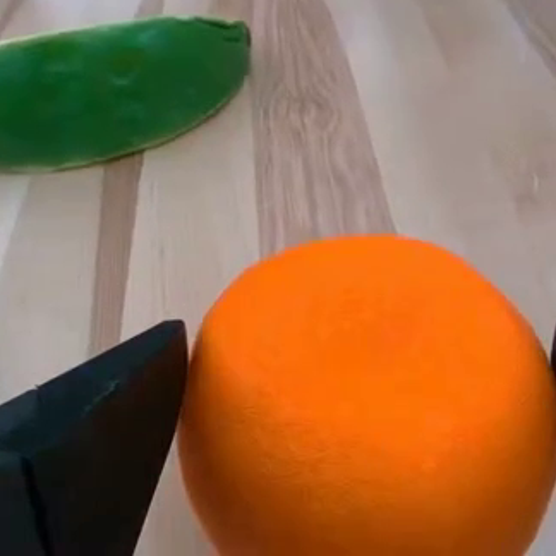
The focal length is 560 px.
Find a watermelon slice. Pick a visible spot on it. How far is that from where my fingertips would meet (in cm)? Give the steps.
Where the fingertips would meet: at (368, 344), depth ≈ 10.9 cm
Watermelon slice: at (72, 91), depth ≈ 20.0 cm
Ahead = object depth - fingertip depth = 20.0 - 10.9 = 9.1 cm
Right of the fingertips ≈ -9.8 cm
Down from the fingertips ≈ -7.5 cm
Distance = √(ahead² + right² + down²) = √(9.1² + (-9.8)² + (-7.5)²) = 15.3 cm
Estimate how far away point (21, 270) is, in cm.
18.6
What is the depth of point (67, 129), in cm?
20.7
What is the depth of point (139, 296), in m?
0.178
